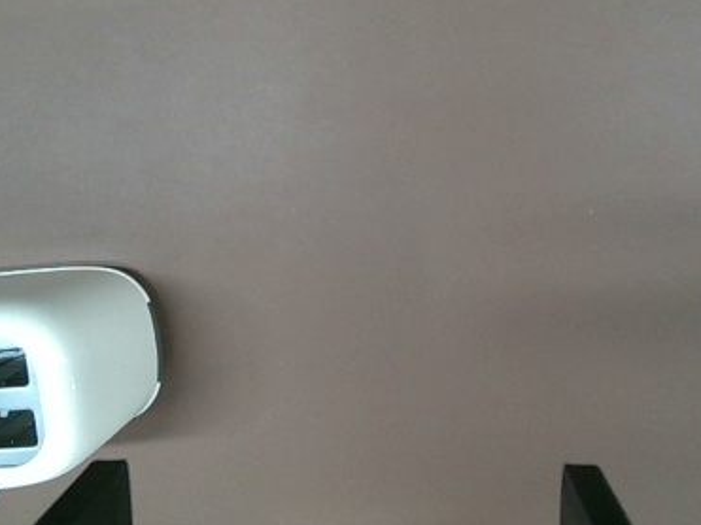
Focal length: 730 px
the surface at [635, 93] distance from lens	58.2 centimetres.
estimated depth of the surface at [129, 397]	58.8 centimetres.
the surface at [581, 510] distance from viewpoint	13.3 centimetres.
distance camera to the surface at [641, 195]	59.2 centimetres.
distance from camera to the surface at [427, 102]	59.8 centimetres.
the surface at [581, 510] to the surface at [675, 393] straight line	53.8 centimetres.
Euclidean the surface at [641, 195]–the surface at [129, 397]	44.4 centimetres.
